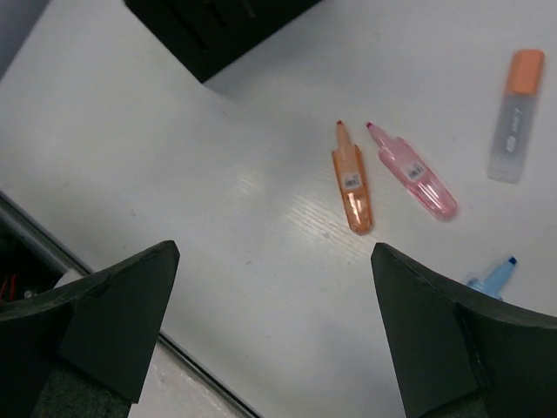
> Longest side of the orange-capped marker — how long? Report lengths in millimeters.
116 mm
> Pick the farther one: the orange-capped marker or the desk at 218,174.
the desk
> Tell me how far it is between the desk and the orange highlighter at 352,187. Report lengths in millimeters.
152 mm
